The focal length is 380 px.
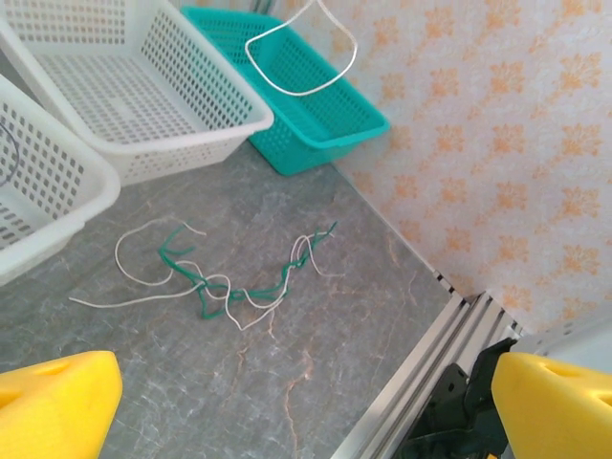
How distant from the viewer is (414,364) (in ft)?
1.684

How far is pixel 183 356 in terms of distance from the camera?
377mm

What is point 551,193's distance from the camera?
592 mm

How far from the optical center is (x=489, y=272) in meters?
0.695

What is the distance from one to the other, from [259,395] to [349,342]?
0.475ft

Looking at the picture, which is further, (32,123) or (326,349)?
(326,349)

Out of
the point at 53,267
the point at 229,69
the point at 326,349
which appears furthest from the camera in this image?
the point at 229,69

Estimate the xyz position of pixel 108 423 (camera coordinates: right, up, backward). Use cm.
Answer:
(-4.8, -4.8, -9.2)

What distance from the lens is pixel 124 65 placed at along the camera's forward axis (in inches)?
23.89

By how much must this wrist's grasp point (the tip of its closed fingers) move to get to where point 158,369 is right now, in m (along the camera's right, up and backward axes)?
(-0.138, -0.099, -0.265)

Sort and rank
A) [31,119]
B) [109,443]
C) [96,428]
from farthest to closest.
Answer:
[31,119], [109,443], [96,428]

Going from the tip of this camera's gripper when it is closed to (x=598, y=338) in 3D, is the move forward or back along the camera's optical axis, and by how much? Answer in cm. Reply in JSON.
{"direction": "forward", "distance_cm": 19.5}

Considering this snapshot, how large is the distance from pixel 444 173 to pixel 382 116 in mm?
159

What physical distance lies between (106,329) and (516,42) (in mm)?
662

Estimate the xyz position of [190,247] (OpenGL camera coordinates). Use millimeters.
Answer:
(-136, -21, -462)

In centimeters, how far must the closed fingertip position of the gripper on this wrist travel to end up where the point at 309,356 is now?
37.0

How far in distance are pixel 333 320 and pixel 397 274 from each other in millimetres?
172

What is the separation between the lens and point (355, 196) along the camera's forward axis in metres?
0.699

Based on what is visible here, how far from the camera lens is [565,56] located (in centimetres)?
52.7

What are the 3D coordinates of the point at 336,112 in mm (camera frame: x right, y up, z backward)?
(70, 238, -758)

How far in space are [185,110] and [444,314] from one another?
532mm

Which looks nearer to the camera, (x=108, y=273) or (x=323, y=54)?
(x=108, y=273)

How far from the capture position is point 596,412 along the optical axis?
64 millimetres

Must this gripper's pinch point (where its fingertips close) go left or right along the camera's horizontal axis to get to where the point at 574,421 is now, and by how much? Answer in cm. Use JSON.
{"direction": "right", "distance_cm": 4.9}

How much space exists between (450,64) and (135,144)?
0.517 m

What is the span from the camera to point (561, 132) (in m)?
0.558

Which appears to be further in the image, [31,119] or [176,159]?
[176,159]
